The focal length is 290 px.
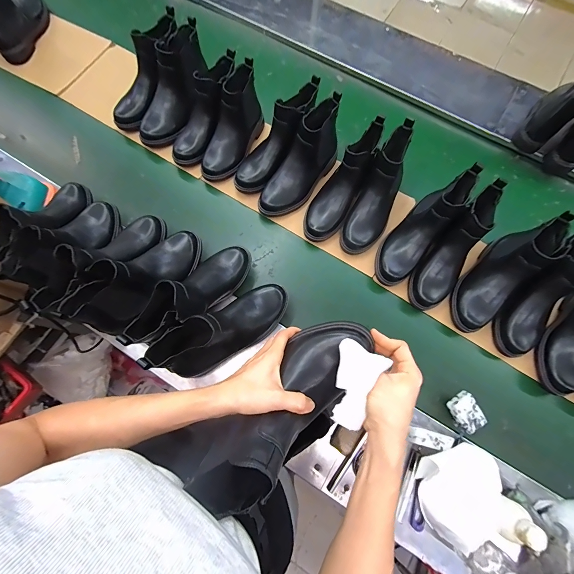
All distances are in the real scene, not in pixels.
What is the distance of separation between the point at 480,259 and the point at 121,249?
83.1 cm

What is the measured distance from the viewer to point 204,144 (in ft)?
2.504

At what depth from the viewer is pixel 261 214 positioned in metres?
0.746

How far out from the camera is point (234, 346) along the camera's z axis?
1.836ft

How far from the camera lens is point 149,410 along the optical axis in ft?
1.073

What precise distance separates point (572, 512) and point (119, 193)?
1.208 m

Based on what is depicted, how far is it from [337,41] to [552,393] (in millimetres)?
1130

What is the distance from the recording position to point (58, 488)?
0.666 feet

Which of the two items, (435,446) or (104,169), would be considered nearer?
(435,446)

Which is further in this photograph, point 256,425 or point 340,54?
point 340,54

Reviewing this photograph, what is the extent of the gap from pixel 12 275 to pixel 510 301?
996 millimetres

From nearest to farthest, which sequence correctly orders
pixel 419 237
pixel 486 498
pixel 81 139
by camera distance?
pixel 486 498, pixel 419 237, pixel 81 139

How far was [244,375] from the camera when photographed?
351 mm

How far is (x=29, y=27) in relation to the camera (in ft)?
2.953

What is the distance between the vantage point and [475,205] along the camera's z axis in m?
0.603

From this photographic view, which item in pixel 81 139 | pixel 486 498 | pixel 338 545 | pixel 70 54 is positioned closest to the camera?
pixel 338 545

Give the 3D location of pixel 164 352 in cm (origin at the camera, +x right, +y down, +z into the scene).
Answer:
(-21.7, 11.5, 51.5)

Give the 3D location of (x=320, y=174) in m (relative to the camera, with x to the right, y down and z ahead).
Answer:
(0.085, -0.291, 0.751)

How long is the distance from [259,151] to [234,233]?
0.220 meters

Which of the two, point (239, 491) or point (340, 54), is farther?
point (340, 54)

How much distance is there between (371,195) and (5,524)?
71.7 centimetres

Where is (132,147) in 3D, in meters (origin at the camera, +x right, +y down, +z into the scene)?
(-0.443, -0.398, 0.831)

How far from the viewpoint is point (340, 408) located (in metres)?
0.336
